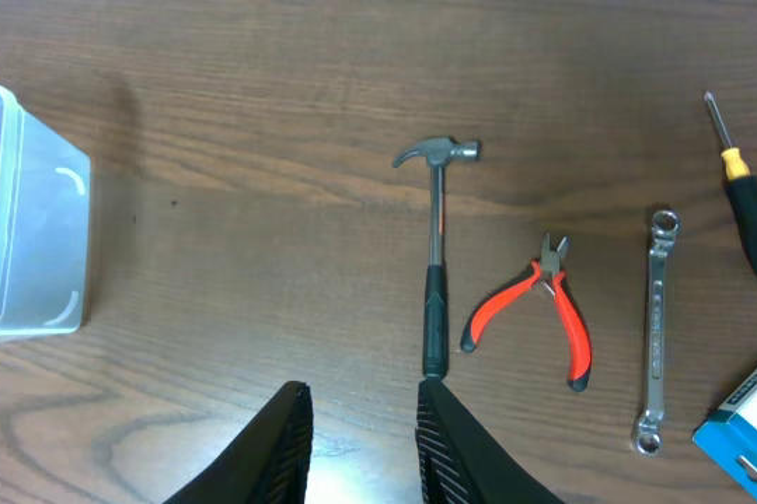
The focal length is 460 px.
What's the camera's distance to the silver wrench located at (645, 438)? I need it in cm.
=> about 29.5 centimeters
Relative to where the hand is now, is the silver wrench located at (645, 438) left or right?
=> right
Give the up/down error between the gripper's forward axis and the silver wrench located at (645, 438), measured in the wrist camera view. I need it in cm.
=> down: 16.4 centimeters
